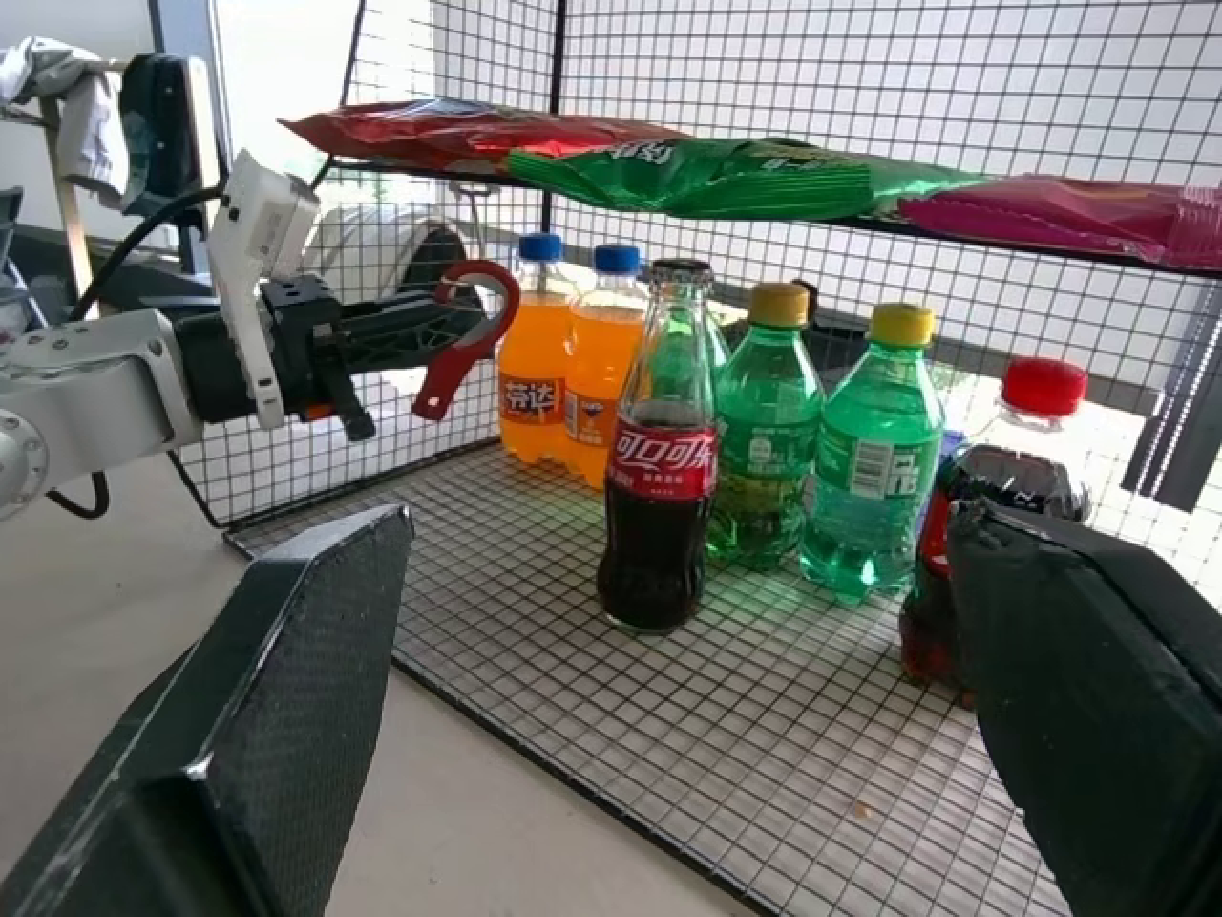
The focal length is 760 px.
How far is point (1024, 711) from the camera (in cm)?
7.9
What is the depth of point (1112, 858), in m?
0.067
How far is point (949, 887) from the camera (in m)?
0.253
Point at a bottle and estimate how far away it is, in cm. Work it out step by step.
Pixel: (663, 457)
Edges: (642, 630), (685, 260)
Span in pixels = sqrt((685 - 642)^2 + (630 - 260)^2) = 372 px
Actual span: about 17.7 cm
Depth = focal length * actual span / span in pixels = 760 * 17.7 / 372 = 36.2 cm
